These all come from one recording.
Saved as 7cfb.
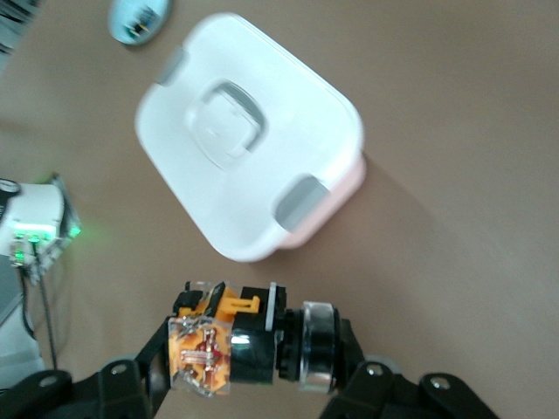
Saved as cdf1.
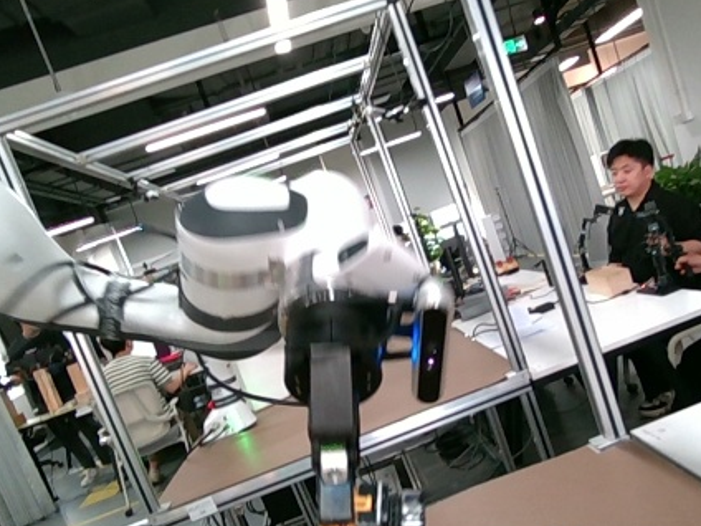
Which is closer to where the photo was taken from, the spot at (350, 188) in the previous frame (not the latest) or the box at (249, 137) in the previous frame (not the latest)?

the box at (249, 137) in the previous frame (not the latest)

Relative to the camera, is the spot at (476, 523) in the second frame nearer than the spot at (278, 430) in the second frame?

yes

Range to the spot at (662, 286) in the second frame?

224.8 centimetres

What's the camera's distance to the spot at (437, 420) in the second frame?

182.3 centimetres

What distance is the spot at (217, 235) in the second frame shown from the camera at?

51.3 centimetres

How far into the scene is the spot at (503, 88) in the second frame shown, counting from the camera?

117.9 centimetres

